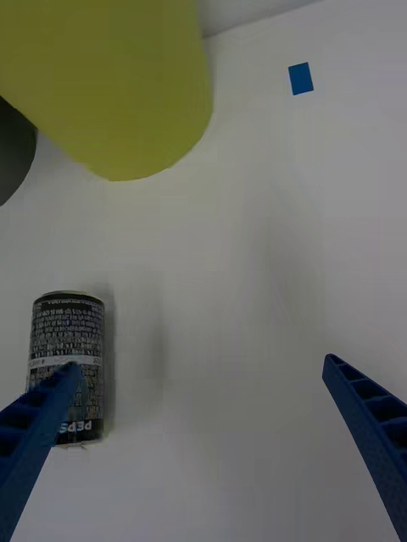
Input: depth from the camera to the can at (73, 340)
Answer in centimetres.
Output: 22.9
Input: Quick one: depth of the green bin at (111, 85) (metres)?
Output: 0.221
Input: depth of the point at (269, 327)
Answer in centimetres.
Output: 24.0
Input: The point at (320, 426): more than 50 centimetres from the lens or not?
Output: nope
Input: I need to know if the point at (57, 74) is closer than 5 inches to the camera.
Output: nope
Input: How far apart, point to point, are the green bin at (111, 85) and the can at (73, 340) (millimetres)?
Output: 175
